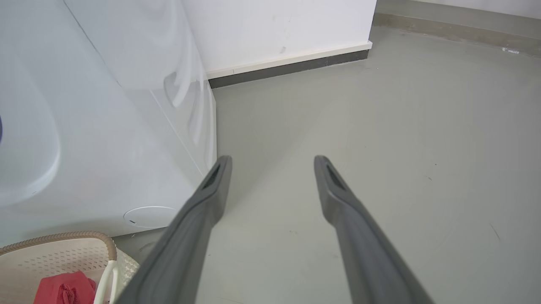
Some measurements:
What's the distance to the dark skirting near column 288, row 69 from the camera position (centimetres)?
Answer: Approximately 88.6 cm
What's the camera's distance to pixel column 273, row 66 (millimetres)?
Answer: Approximately 849 mm
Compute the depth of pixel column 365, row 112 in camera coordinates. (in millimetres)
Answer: Approximately 703 mm
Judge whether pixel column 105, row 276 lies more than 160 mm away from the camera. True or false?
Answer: True
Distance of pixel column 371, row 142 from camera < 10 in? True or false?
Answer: False
